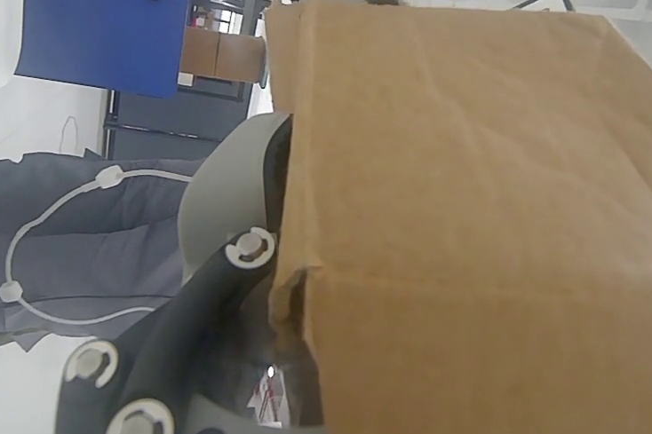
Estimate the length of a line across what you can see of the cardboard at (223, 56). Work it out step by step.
Actual size: about 8.2 cm
Edge pixels: (220, 78), (227, 33)
Apparent size = sqrt((227 - 220)^2 + (78 - 33)^2) = 46 px
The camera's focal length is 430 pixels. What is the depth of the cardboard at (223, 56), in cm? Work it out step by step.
Depth = focal length * actual size / apparent size = 430 * 8.2 / 46 = 76.7 cm
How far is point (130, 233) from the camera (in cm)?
88.3
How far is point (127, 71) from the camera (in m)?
0.595
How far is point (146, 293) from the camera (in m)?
0.807
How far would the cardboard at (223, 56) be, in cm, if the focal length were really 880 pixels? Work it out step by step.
Depth = focal length * actual size / apparent size = 880 * 8.2 / 46 = 156.9 cm
